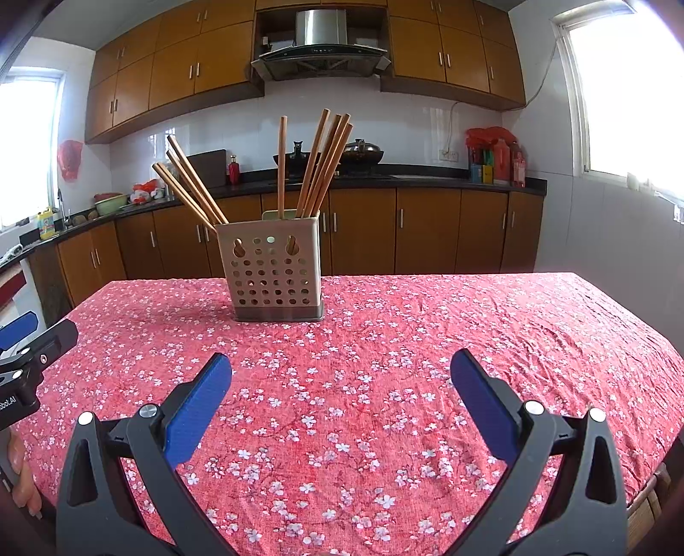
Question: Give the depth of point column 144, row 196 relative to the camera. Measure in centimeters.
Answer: 164.6 cm

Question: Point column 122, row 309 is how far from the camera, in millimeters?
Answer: 379 mm

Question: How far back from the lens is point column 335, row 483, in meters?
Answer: 0.150 m

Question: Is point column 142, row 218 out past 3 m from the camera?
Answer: no

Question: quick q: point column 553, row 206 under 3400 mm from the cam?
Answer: yes

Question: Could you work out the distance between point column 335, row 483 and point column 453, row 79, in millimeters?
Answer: 2060 mm

